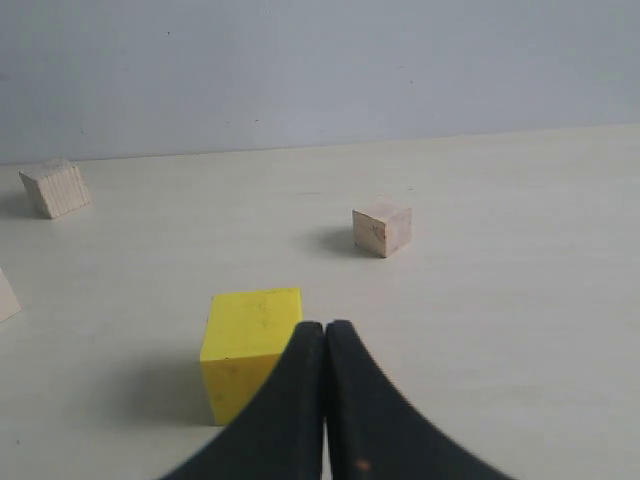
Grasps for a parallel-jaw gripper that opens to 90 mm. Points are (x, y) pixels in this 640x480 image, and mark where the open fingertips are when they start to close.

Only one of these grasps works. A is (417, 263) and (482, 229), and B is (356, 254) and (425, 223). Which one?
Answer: B

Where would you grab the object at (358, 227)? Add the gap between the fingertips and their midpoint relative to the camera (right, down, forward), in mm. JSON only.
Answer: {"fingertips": [[342, 234], [421, 233]], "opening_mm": 76, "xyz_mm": [61, 12, 473]}

